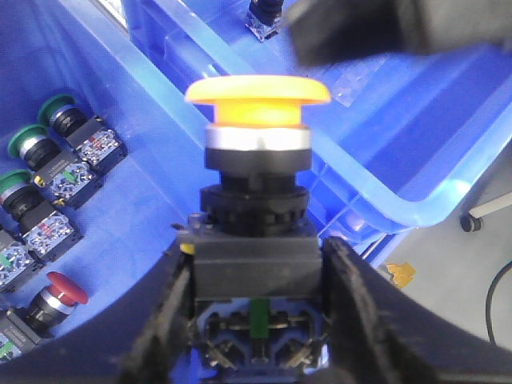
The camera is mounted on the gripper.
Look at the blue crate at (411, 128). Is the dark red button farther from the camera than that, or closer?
closer

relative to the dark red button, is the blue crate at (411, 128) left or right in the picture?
right

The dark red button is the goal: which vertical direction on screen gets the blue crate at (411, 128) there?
down

